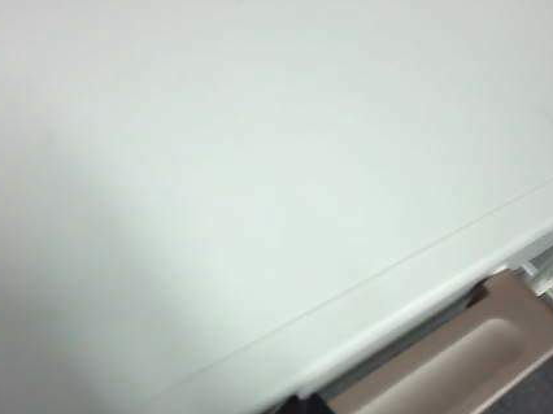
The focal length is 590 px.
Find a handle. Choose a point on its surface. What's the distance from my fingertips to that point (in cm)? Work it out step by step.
Where the fingertips would meet: at (310, 410), depth ≈ 12.3 cm
Handle: at (452, 378), depth ≈ 14.9 cm
Ahead = object depth - fingertip depth = 14.9 - 12.3 = 2.6 cm
Right of the fingertips ≈ 3.6 cm
Down from the fingertips ≈ -0.2 cm
Straight-line distance = √(ahead² + right² + down²) = √(2.6² + 3.6² + (-0.2)²) = 4.4 cm
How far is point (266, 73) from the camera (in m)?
0.166
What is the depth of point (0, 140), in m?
0.137
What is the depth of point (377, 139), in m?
0.162
